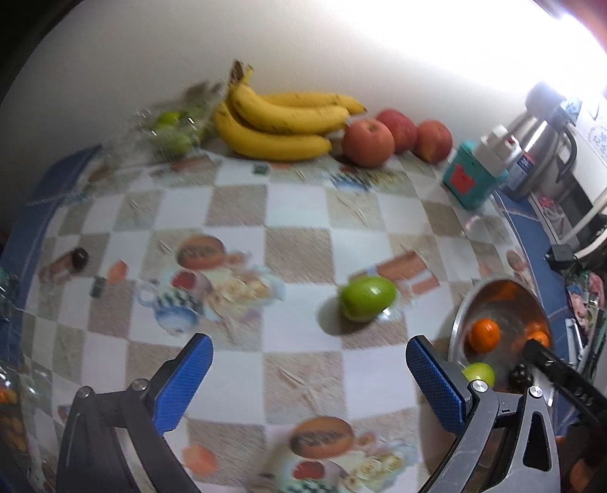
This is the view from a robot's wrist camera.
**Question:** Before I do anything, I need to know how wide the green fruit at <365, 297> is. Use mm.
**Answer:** about 35 mm

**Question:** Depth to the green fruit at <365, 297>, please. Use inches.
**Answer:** about 7.0 in

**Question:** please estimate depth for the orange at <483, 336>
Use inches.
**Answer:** about 7.0 in

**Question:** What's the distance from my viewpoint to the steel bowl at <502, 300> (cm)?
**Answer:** about 21.6 cm

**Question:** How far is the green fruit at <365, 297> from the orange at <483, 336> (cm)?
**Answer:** about 13.9 cm

